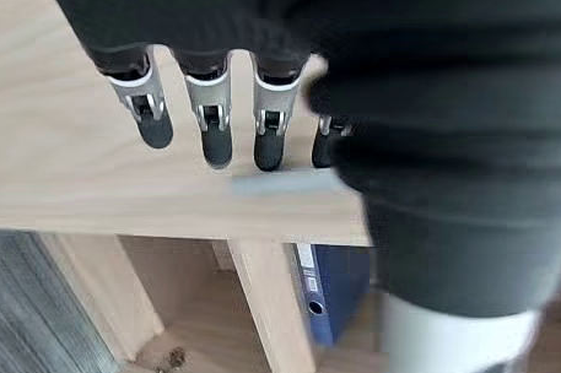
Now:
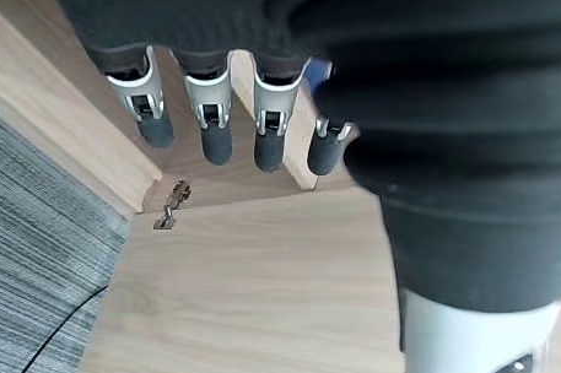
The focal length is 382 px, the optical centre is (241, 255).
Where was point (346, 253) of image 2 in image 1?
out of view
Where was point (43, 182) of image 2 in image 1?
[60, 316]
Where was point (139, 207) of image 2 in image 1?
[132, 356]
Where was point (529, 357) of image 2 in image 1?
on the gripper
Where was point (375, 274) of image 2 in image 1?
out of view
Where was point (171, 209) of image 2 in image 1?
out of view
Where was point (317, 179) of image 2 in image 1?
out of view
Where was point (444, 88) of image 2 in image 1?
on the gripper
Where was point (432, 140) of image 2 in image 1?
on the gripper
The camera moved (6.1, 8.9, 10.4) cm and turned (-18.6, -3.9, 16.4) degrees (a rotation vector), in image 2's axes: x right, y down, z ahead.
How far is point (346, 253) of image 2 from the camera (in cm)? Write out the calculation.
In image 1: out of view, so can't triangulate
Estimated depth ≈ 46.2 cm
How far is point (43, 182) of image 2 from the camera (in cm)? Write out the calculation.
In image 1: (60, 316)
Lens distortion: small
Corrected for the turn = (60, 316) rotated by (18.6, 3.9, -16.4) degrees = (100, 236)
Shift in x = 100 − 43 = 57 px
Pixels from centre = 100 − 241 = -141 px
Depth = (focal length × move right − pixels from centre × move ahead) / shift = (382 × 6.1 − (-141) × 10.4) / 57 = (2330.2 − (-1466.4)) / 57 = 3796.6 / 57 = 66.6 cm
